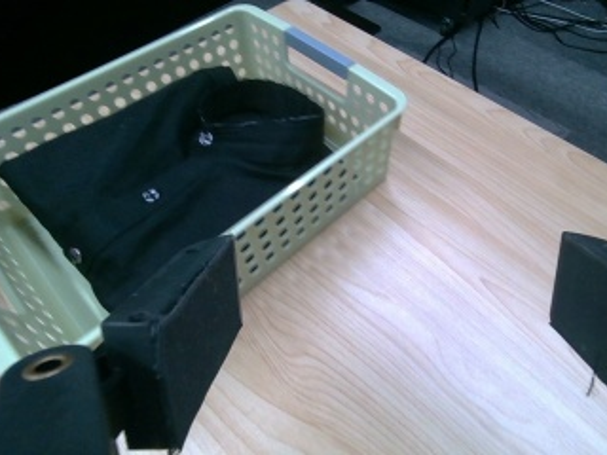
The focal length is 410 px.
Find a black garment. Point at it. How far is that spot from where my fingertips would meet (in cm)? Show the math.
Where the fingertips would meet: at (390, 259), depth ≈ 11.2 cm
Black garment: at (141, 184), depth ≈ 31.4 cm
Forward = object depth − fingertip depth = 31.4 − 11.2 = 20.2 cm
Right of the fingertips ≈ -17.4 cm
Down from the fingertips ≈ -4.2 cm
Total distance = √(forward² + right² + down²) = √(20.2² + (-17.4)² + (-4.2)²) = 27.0 cm
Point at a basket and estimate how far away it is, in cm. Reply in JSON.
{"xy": [33, 309], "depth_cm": 26.9}
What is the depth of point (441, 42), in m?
1.62
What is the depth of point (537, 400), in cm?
26.9
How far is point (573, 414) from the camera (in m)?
0.26
